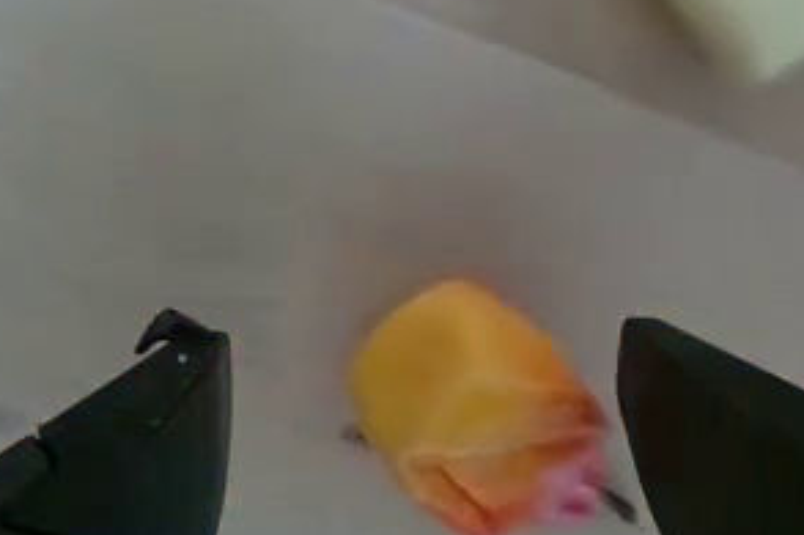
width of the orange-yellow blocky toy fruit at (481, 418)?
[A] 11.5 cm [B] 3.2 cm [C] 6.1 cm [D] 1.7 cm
[B] 3.2 cm
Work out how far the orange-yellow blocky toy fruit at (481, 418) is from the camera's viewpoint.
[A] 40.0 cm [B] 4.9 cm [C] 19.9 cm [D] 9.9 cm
[D] 9.9 cm
